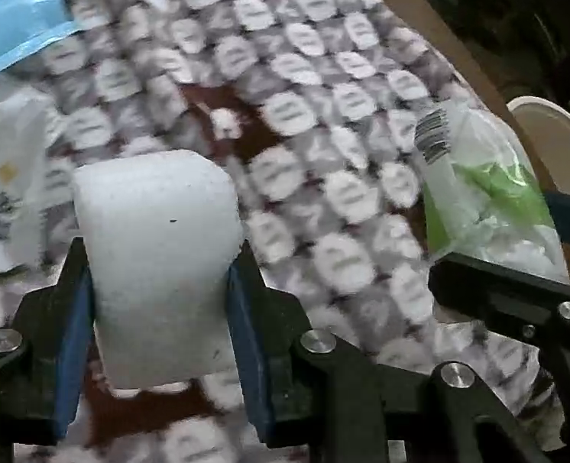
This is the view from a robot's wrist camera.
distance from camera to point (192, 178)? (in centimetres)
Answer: 11.0 centimetres
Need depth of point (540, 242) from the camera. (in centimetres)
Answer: 13.4 centimetres
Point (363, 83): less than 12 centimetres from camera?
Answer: no
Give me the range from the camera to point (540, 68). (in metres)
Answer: 1.271 metres
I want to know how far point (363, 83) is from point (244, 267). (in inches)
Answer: 8.0 inches
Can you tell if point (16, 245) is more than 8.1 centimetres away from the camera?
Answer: yes
